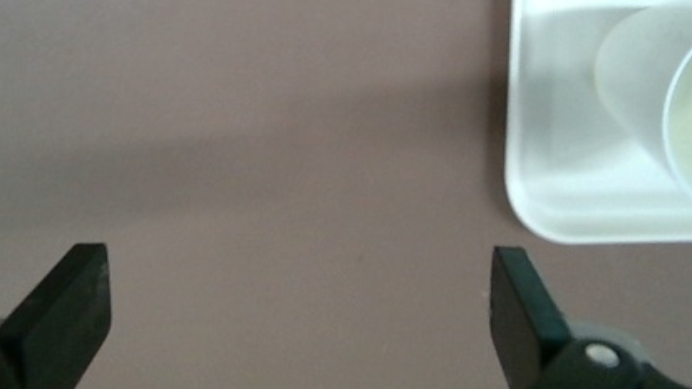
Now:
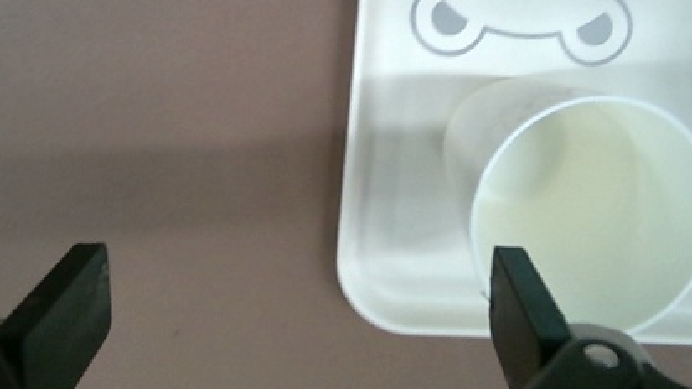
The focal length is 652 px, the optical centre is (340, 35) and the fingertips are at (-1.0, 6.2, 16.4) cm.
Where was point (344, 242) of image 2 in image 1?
[510, 167]
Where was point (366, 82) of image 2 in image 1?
[524, 21]
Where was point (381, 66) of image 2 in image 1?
[533, 5]
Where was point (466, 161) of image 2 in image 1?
[628, 83]
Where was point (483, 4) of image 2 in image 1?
out of view
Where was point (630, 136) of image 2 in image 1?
out of view
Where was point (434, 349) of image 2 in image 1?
[595, 255]
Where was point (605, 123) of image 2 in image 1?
out of view
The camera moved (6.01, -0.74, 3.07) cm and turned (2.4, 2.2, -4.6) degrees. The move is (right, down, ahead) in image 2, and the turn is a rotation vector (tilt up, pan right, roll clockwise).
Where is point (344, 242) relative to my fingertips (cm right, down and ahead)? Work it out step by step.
In image 1: (510, 167)
Lens distortion: small
Corrected for the turn = (510, 167) rotated by (-2.4, -2.2, 4.6) degrees = (473, 207)
Parallax in x = 473 − 344 = 129 px
Pixels from centre = 473 − 340 = 133 px
Depth = (focal length × move right − pixels from centre × move ahead) ÷ parallax = (652 × 6.01 − 133 × 3.07) ÷ 129 = (3918.52 − 408.31) ÷ 129 = 3510.21 ÷ 129 = 27.2 cm
Right of the camera = (x − centre x) × depth ÷ focal length = (344 − 340) × 27.2 ÷ 652 = 0.2 cm
Down from the camera = (y − centre y) × depth ÷ focal length = (242 − 35) × 27.2 ÷ 652 = 8.6 cm
Offset = (right, down, depth) − fingertips = (0.2, 8.6, 27.2) − (-1.0, 6.2, 16.4) = (1.2, 2.4, 10.8) cm
Between the fingers? no
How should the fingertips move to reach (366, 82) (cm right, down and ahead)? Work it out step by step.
In image 1: (524, 21)
Lens distortion: small
Corrected for the turn = (524, 21) rotated by (-2.4, -2.2, 4.6) degrees = (497, 62)
Parallax in x = 497 − 366 = 131 px
Pixels from centre = 497 − 340 = 157 px
Depth = (focal length × move right − pixels from centre × move ahead) ÷ parallax = (652 × 6.01 − 157 × 3.07) ÷ 131 = (3918.52 − 481.99) ÷ 131 = 3436.53 ÷ 131 = 26.2 cm
Right of the camera = (x − centre x) × depth ÷ focal length = (366 − 340) × 26.2 ÷ 652 = 1.0 cm
Down from the camera = (y − centre y) × depth ÷ focal length = (82 − 35) × 26.2 ÷ 652 = 1.9 cm
Offset = (right, down, depth) − fingertips = (1.0, 1.9, 26.2) − (-1.0, 6.2, 16.4) = (2.0, -4.3, 9.8) cm
Between the fingers? no
